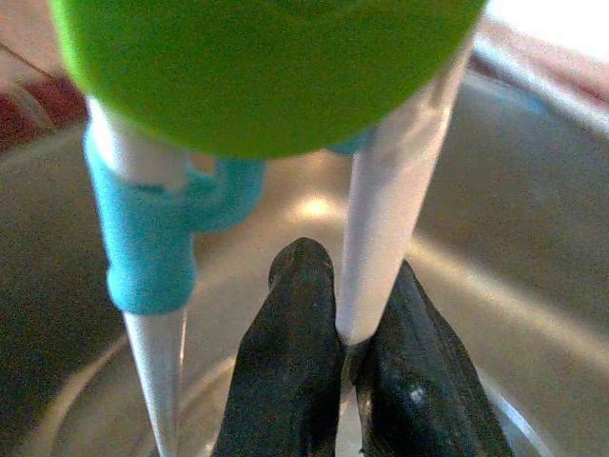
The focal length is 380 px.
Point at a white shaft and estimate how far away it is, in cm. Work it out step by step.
Position in the image: (392, 171)
Endpoints: (352, 174), (424, 197)
Apparent size = √((424 - 352)² + (197 - 174)²) = 76 px
Physical size ≈ 1.1 cm
Depth = focal length × physical size / apparent size = 380 × 1.1 / 76 = 5.5 cm
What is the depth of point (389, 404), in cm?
5.8
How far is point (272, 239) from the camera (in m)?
0.28
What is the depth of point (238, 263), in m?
0.26
